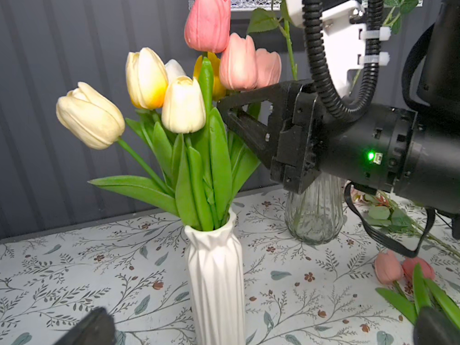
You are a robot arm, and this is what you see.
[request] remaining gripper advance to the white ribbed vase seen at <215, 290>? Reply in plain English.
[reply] 149 millimeters in the pointing direction.
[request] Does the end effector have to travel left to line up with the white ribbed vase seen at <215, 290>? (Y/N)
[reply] Y
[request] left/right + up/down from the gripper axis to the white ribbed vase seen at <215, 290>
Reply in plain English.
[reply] You'd move 45 millimeters to the left and 168 millimeters down.
